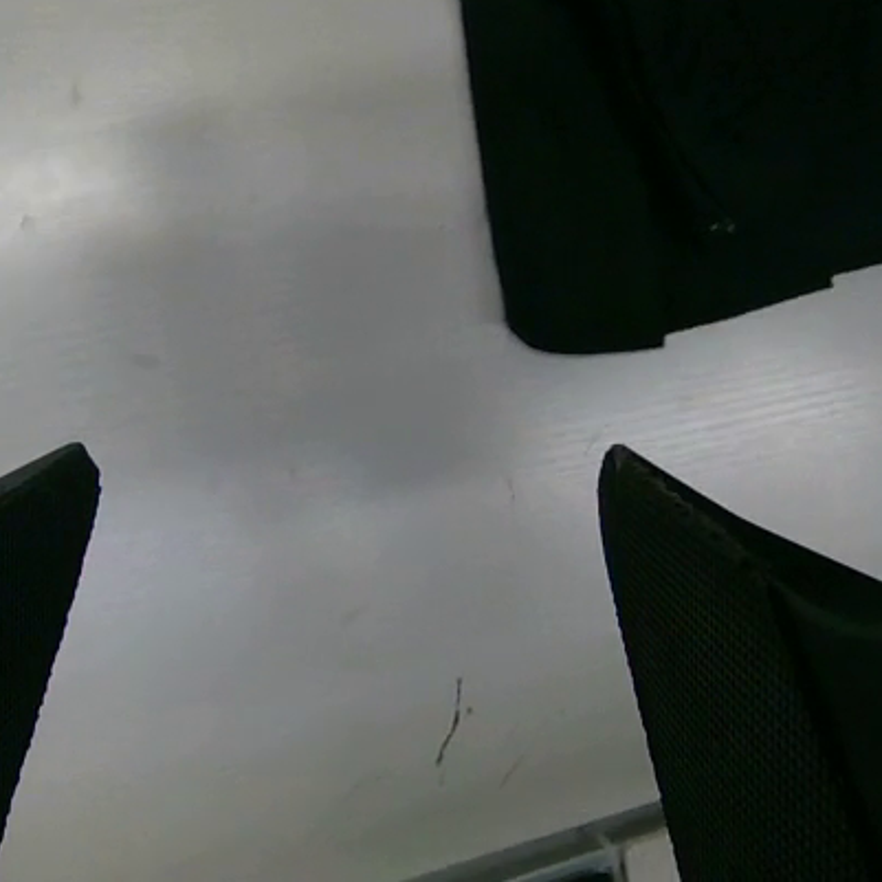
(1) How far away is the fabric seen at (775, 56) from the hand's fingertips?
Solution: Straight-line range from the fingertips to the fabric seen at (775, 56): 9.5 in.
